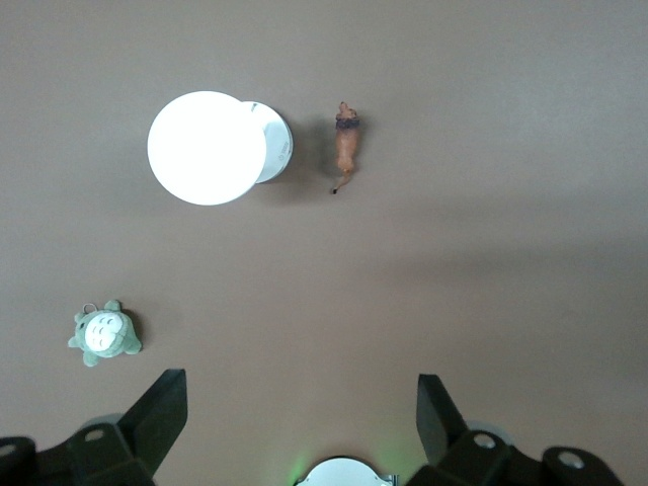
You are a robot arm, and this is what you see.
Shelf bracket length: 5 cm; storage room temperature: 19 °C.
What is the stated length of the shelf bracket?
The stated length of the shelf bracket is 5 cm.
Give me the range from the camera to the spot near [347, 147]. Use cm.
54.9
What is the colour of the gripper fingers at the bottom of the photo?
Black
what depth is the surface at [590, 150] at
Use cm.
58.9
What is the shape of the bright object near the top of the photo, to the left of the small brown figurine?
It appears round from this viewpoint.
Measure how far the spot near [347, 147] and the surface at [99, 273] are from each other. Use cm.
46.9
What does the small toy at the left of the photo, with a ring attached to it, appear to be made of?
Soft plush fabric
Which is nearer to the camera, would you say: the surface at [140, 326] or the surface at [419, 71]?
surface at [419, 71]
